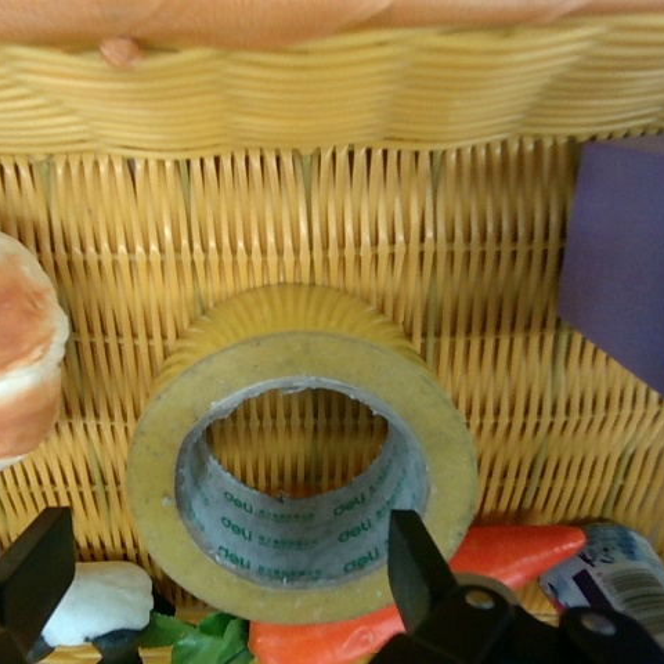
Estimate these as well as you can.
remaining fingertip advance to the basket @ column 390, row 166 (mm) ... 23
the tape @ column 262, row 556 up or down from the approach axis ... down
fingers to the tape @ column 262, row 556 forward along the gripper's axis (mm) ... 31
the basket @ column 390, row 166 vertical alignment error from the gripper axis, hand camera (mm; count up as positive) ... +117
